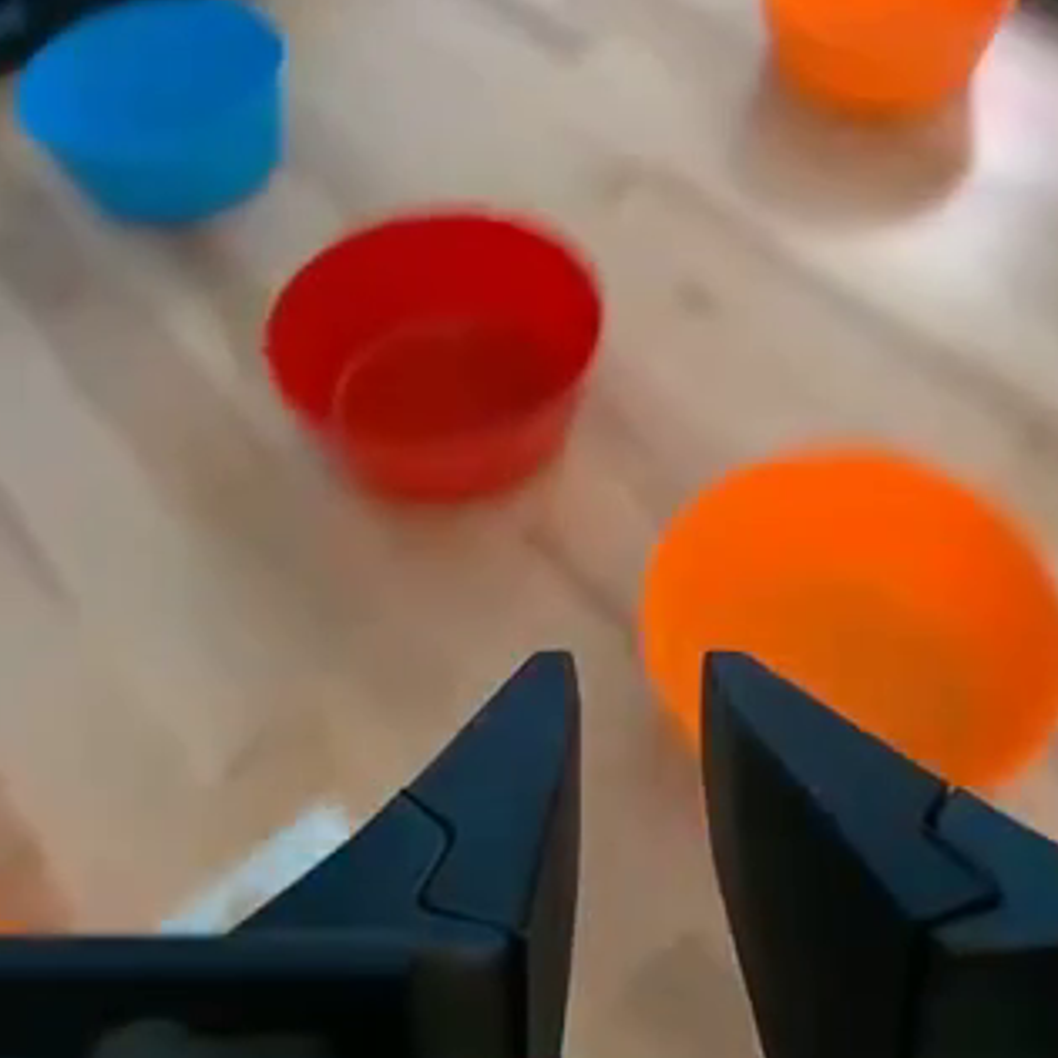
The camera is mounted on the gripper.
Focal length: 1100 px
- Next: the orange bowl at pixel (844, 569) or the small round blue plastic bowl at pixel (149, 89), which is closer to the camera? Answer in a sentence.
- That would be the orange bowl.
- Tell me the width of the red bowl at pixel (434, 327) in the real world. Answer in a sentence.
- I'd say 11.5 cm.
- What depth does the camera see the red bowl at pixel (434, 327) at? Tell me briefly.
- Somewhere near 43.9 cm.
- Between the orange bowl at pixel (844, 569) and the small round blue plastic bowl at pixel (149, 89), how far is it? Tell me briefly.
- ~40.4 cm
